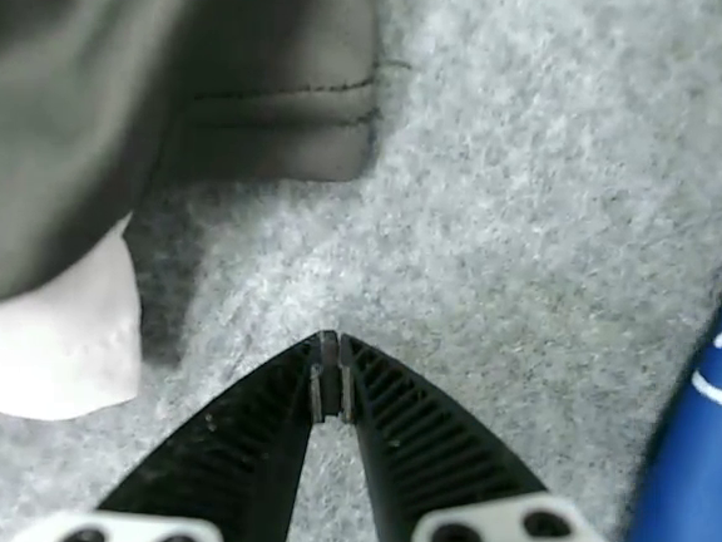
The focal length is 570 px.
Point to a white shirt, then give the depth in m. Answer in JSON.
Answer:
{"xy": [63, 338], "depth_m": 0.101}

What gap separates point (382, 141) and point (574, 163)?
41mm

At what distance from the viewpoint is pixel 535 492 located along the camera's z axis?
8.1cm

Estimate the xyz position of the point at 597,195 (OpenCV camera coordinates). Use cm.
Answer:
(5.0, -1.6, 12.2)

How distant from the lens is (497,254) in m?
0.12

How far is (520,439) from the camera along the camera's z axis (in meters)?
0.14

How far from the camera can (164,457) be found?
9.0 cm

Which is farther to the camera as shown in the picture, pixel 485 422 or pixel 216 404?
pixel 485 422

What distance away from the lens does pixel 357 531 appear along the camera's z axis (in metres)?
0.14

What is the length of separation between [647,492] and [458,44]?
0.11m

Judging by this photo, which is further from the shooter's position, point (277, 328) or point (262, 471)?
point (277, 328)

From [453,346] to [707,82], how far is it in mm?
76

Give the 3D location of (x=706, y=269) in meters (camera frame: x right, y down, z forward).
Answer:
(0.076, 0.000, 0.126)

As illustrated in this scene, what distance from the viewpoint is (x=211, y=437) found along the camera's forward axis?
0.309ft

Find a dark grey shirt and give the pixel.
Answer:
[161, 74]

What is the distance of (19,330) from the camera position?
9.7 cm

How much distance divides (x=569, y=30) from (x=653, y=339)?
0.229 ft

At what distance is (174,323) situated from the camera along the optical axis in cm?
12.8
